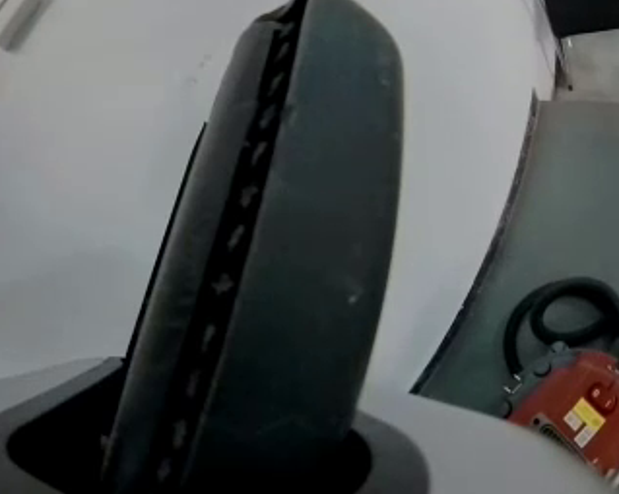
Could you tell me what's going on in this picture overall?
A long, dark, rounded piece with a black strip of small tufts fills the middle of the view, in front of a large white surface. Off to the right, a red machine with yellow and white labels and a coiled black hose is on a grey-green area.
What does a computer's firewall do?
It monitors network traffic and blocks connections that aren't allowed.
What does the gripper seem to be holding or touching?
A long dark piece with a tufted black strip
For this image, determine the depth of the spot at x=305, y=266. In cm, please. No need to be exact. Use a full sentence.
Judging by eye, the spot at x=305, y=266 is 7 centimetres from the camera.
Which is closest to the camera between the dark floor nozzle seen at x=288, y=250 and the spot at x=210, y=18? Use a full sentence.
The nearer to the camera, of the dark floor nozzle seen at x=288, y=250 and the spot at x=210, y=18, is the dark floor nozzle seen at x=288, y=250.
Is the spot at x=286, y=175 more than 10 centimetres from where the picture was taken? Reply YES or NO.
NO
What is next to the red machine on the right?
A coiled black hose
